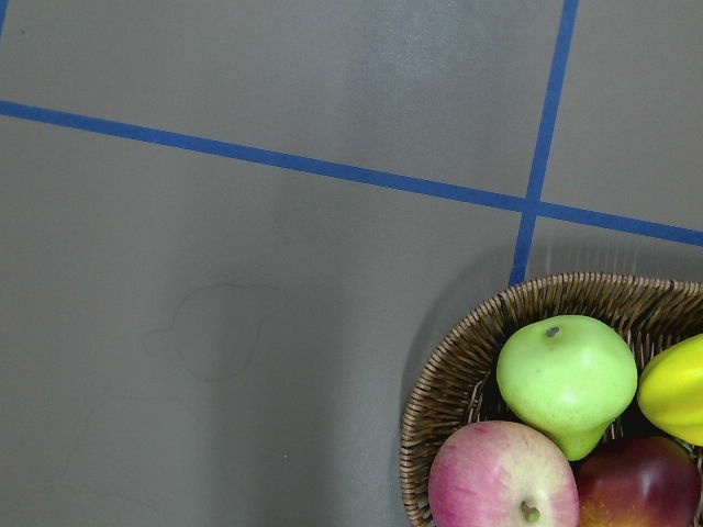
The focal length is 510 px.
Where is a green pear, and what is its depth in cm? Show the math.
Position in the image: (565, 370)
Endpoints: (526, 423), (606, 325)
Span in the image = sqrt((606 - 526)^2 + (423 - 325)^2) = 127 px
True span ≈ 7.4 cm
Distance from the camera = focal length * true span / span in the image = 510 * 7.4 / 127 = 29.7 cm
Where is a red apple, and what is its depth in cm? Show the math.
Position in the image: (499, 474)
Endpoints: (430, 473), (572, 473)
Span in the image = 572 - 430 = 142 px
True span ≈ 8.0 cm
Distance from the camera = focal length * true span / span in the image = 510 * 8.0 / 142 = 28.7 cm
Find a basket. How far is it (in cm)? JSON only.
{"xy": [655, 313], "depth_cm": 32.6}
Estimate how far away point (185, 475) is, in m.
0.358
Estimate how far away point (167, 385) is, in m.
0.359
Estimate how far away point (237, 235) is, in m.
0.358
